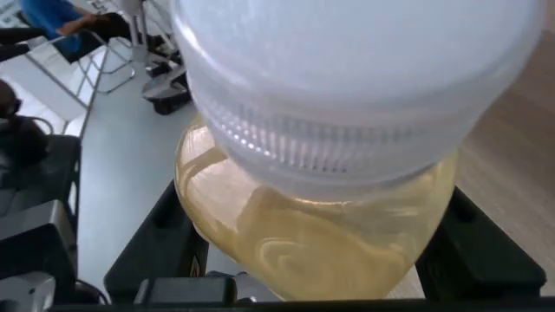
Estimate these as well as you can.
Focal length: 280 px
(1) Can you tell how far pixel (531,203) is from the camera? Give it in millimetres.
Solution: 281 mm.
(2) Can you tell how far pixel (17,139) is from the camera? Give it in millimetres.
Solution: 457 mm.
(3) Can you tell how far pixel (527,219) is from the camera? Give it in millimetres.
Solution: 272 mm.
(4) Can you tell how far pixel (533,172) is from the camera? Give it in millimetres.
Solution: 299 mm.
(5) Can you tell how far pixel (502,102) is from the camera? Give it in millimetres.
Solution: 373 mm.
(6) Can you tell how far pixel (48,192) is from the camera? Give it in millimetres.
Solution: 443 mm.
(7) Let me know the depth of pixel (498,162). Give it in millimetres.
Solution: 320 mm.
